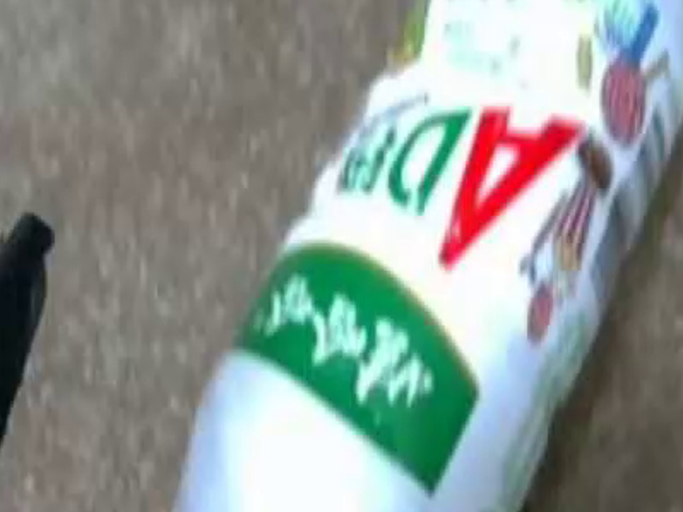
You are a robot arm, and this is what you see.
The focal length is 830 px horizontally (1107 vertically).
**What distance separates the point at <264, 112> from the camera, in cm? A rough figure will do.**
Approximately 21 centimetres.

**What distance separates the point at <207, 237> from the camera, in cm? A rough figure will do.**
Approximately 20 centimetres.

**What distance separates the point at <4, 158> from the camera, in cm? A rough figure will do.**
Approximately 21 centimetres.

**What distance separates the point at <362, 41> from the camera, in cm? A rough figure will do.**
Approximately 21 centimetres.

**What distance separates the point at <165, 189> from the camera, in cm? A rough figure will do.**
Approximately 21 centimetres.

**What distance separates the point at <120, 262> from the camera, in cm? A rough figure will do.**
Approximately 20 centimetres.

